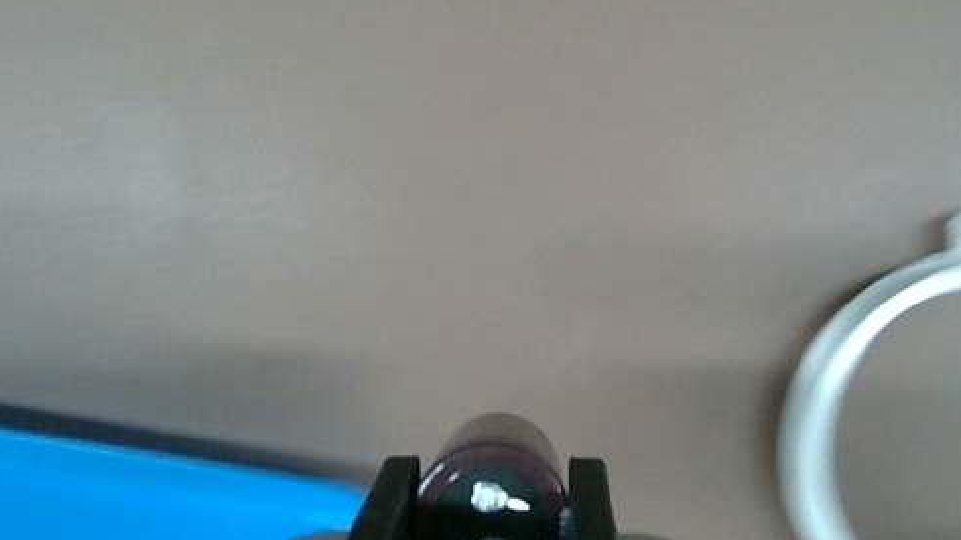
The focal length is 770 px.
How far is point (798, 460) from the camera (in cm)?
30.8
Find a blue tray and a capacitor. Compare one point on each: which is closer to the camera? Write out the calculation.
Blue tray: at (28, 527), depth ≈ 31.1 cm
Capacitor: at (491, 523), depth ≈ 14.1 cm
Compare the depths: 14.1 < 31.1
Answer: capacitor
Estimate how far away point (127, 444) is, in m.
0.315
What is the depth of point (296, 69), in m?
0.317
